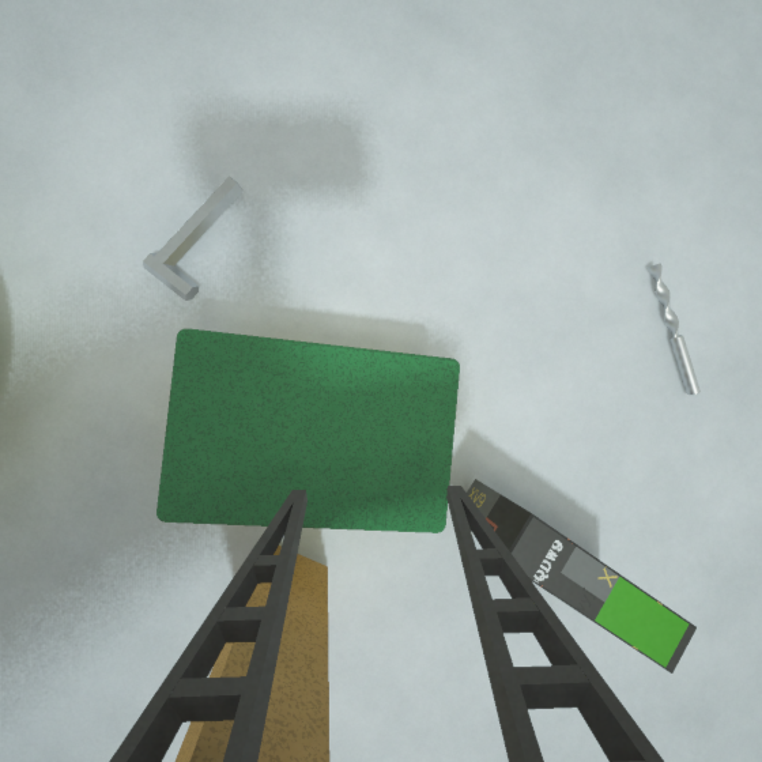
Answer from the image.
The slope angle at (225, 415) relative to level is 0°.
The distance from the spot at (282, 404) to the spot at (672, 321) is 20 centimetres.
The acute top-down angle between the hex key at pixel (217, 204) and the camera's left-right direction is 51°.
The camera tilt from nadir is 9°.
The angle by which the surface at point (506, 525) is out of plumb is 0°.
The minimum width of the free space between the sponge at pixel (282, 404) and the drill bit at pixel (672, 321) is 13 centimetres.
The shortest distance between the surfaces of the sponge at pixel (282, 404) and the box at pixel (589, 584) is 2 centimetres.
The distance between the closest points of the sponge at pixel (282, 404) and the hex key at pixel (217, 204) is 2 centimetres.
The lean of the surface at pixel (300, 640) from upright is 0°.
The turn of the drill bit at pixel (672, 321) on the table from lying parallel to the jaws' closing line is 72°.
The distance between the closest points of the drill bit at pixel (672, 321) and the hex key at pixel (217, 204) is 20 centimetres.
